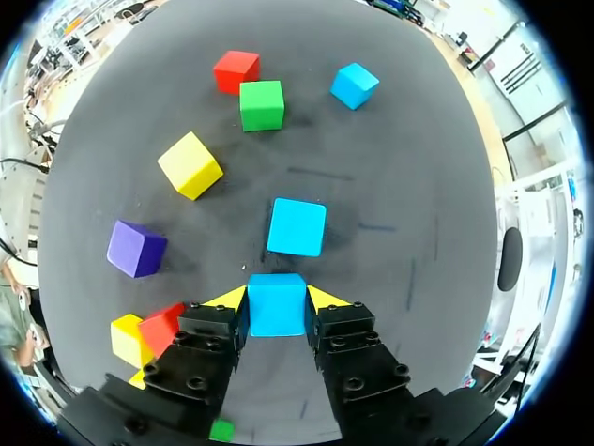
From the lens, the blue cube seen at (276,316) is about 93mm away.
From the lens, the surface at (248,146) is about 141mm away.
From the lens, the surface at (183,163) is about 103mm away.
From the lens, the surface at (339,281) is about 140mm away.
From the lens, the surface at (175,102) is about 135mm away.
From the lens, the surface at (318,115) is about 153mm away.
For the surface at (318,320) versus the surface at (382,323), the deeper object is the surface at (382,323).
